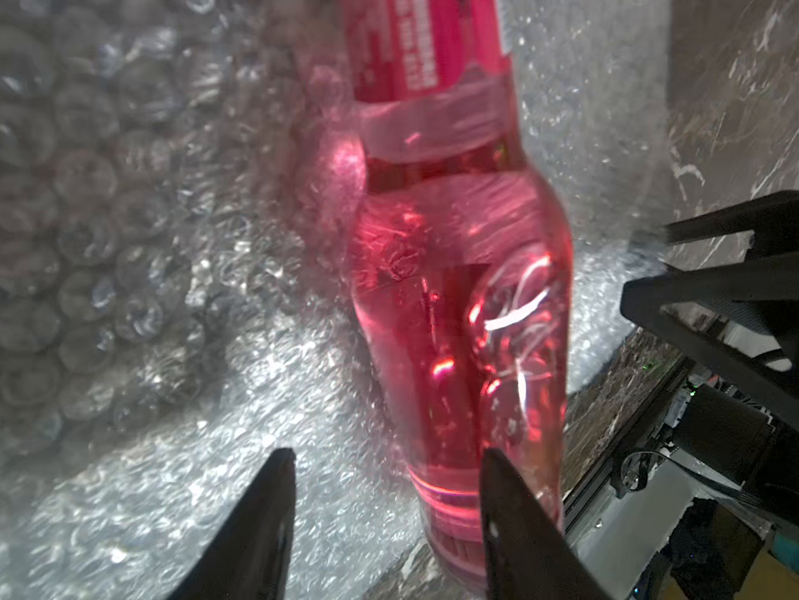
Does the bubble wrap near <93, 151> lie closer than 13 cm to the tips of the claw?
yes
